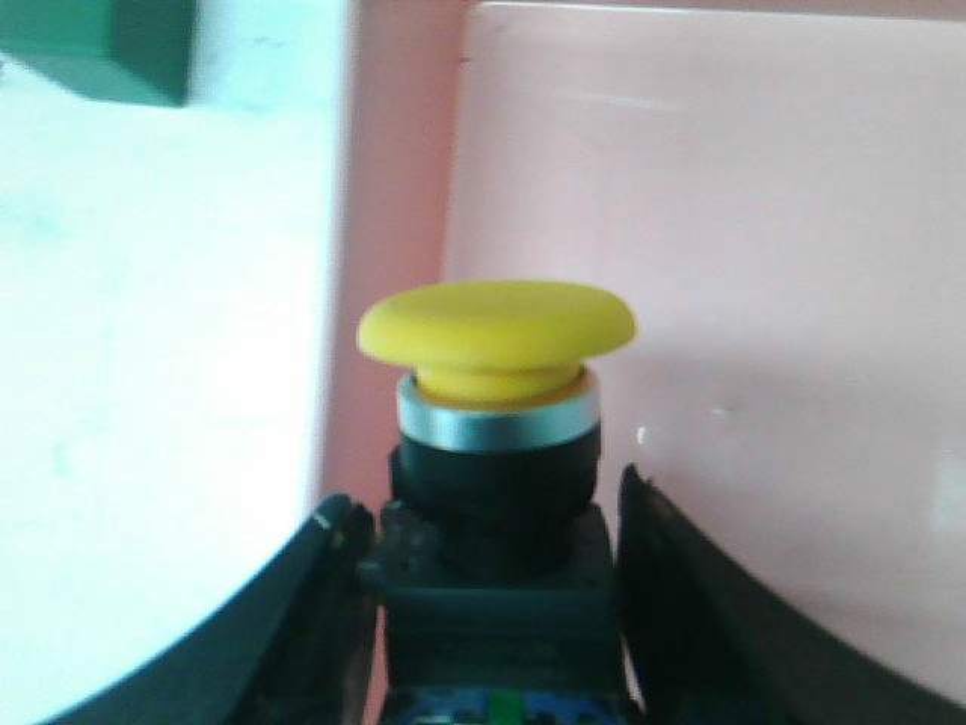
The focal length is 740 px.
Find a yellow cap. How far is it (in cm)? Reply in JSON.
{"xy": [485, 343], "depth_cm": 8.8}
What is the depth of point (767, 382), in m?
0.27
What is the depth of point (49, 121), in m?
0.32
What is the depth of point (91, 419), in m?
0.30
